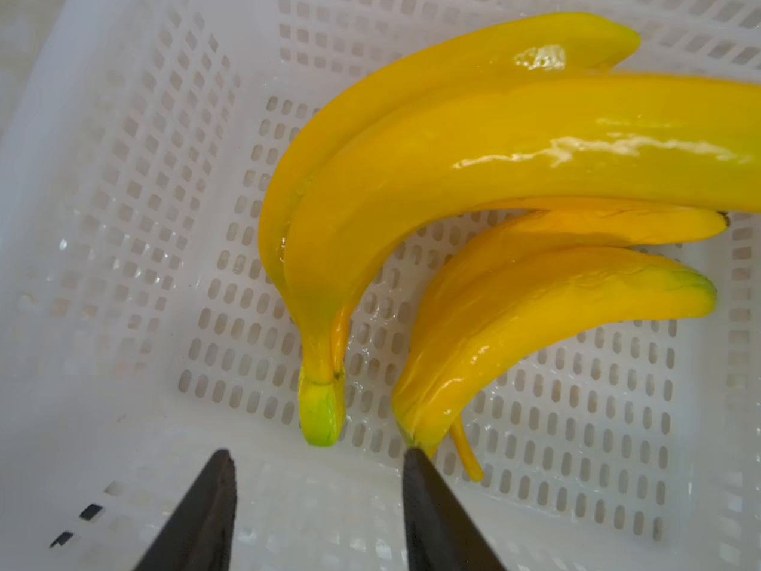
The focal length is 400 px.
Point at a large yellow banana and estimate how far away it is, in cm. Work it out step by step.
Position in the image: (567, 291)
Endpoints: (392, 398), (666, 258)
Span in pixels = √((666 − 392)² + (398 − 258)²) = 308 px
Actual span ≈ 13.7 cm
Distance from the camera = focal length × actual span / span in pixels = 400 × 13.7 / 308 = 17.8 cm
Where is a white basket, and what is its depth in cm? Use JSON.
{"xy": [686, 453], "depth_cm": 20.9}
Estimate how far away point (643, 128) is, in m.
0.103
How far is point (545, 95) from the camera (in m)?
0.108
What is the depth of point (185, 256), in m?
0.226
